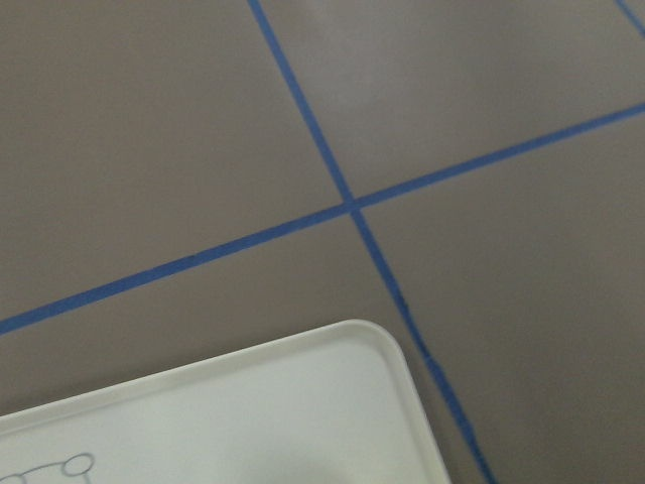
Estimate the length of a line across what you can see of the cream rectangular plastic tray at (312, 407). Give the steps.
True span: about 24.1 cm
Edges: (57, 401), (418, 401)
Span in the image = 418 - 57 = 361 px
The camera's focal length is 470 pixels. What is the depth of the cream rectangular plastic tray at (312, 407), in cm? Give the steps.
Depth = focal length * true span / span in the image = 470 * 24.1 / 361 = 31.4 cm
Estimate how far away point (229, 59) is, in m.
0.42
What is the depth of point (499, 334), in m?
0.37
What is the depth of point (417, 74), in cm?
44.5
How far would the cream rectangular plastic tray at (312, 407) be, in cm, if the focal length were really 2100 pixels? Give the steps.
Depth = focal length * true span / span in the image = 2100 * 24.1 / 361 = 140.2 cm
